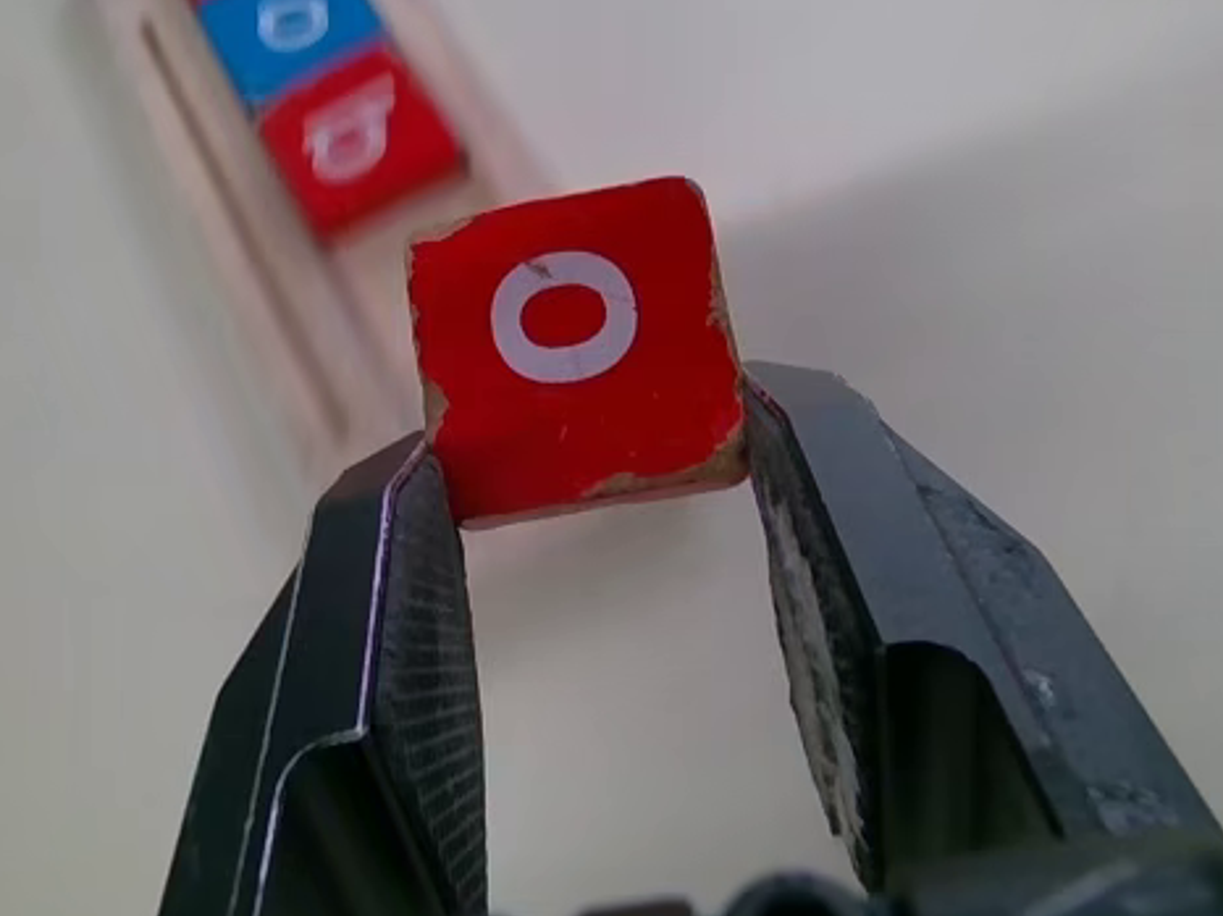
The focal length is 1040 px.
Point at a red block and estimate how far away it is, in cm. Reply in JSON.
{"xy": [578, 363], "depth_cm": 10.1}
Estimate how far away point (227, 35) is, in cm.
19.5
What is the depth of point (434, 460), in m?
0.099
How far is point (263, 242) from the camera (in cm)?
18.0
